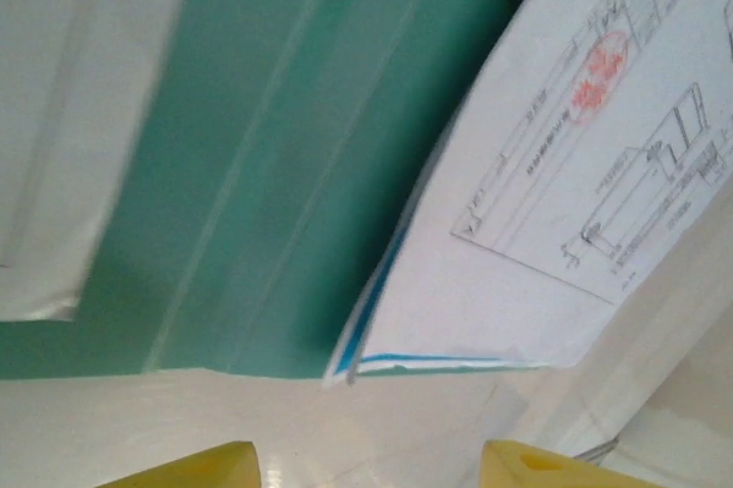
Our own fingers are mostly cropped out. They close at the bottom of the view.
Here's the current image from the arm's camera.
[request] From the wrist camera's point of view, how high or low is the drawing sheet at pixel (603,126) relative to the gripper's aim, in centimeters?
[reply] Should be 5.1cm up.
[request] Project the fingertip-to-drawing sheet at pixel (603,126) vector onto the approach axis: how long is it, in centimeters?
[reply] It's 9.4cm.
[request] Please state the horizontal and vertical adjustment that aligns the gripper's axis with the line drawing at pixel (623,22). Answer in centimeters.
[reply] Go 6.9cm right and 8.0cm up.
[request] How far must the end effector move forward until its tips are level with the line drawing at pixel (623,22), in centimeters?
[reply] Approx. 7.8cm.
